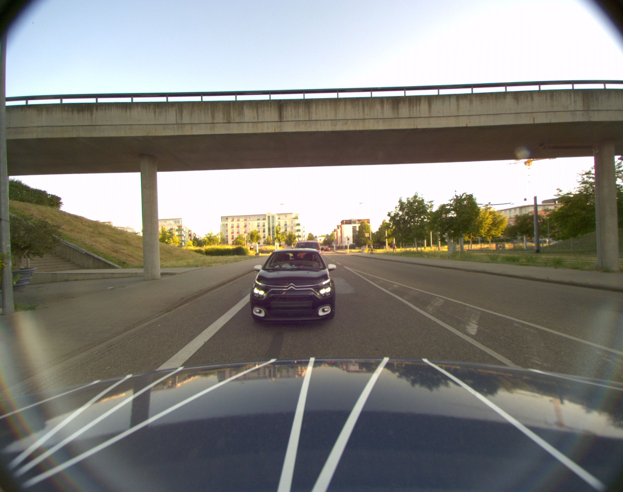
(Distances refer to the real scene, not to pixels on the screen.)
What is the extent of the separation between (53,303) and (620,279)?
1949 centimetres

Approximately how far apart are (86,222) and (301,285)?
2695 centimetres

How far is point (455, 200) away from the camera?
19.9m

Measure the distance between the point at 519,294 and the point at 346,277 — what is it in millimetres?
6272

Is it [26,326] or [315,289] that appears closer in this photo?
[315,289]

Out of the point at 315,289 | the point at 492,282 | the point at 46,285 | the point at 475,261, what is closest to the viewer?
the point at 315,289

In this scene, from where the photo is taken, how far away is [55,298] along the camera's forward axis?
7348 millimetres

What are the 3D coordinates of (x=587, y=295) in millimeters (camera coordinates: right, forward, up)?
(8539, 6803, -1458)

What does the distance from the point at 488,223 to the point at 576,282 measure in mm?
42268

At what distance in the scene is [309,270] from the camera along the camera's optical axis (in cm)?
546

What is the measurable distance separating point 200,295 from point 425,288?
7.88 m

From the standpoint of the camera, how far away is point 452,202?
20136 millimetres

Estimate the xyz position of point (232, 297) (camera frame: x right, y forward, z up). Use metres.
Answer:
(-2.66, 7.24, -1.61)

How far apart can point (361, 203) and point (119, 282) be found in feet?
107

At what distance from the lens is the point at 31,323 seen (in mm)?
4780

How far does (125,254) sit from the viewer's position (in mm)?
17545

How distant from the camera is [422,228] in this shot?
2482cm

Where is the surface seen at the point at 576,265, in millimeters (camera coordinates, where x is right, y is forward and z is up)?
(15557, 12878, -1000)

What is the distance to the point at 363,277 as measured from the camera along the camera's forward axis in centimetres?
1088

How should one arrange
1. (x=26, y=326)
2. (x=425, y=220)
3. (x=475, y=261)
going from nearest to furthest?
(x=26, y=326) < (x=475, y=261) < (x=425, y=220)

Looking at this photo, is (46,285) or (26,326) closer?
(26,326)

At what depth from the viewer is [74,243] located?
1523 cm

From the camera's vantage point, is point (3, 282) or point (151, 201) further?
point (151, 201)
